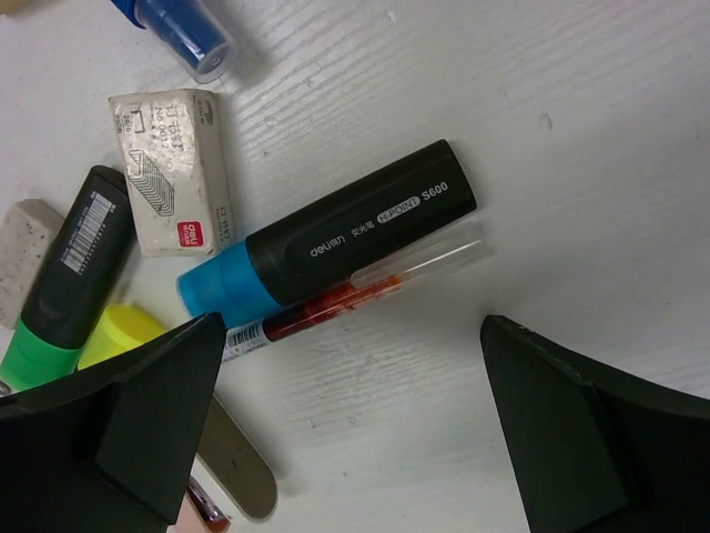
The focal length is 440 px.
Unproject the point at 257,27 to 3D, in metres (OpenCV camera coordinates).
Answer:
(-0.030, -0.075, 0.137)

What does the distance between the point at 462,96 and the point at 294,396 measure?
125mm

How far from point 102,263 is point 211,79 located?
7.9cm

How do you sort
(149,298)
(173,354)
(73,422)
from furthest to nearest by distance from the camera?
(149,298)
(173,354)
(73,422)

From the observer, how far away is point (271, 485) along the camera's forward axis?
0.594 feet

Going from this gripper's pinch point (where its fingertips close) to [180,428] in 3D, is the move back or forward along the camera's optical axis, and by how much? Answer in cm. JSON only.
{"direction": "back", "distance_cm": 3.5}

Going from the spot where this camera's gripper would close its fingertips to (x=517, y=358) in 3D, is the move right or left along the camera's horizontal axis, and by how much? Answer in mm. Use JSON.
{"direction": "right", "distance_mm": 45}

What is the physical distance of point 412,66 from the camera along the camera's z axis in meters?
0.132

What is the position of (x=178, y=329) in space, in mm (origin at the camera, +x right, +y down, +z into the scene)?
(-51, 19, 129)

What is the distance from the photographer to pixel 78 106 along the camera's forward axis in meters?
0.157

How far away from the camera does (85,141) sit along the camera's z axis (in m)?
0.160

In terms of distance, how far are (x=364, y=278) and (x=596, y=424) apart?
84 mm

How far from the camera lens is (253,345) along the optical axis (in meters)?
0.163

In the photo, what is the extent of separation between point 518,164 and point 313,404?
11.6cm

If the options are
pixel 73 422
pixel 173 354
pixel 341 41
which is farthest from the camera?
pixel 341 41

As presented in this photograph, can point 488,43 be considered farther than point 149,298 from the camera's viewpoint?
No

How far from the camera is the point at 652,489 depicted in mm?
65

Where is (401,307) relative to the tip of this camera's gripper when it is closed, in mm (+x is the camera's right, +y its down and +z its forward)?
(18, -6, 5)

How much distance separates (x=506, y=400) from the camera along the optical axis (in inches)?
4.96

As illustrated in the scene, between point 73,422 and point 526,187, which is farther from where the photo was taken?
point 526,187

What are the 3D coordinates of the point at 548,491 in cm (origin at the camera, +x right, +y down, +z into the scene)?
(4.5, 5.2, 9.9)

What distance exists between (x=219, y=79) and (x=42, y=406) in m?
0.113

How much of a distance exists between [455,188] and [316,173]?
0.047 metres

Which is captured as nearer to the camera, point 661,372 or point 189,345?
point 189,345

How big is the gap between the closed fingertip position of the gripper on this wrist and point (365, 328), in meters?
0.012

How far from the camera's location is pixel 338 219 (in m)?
0.136

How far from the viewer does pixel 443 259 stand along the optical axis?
0.481ft
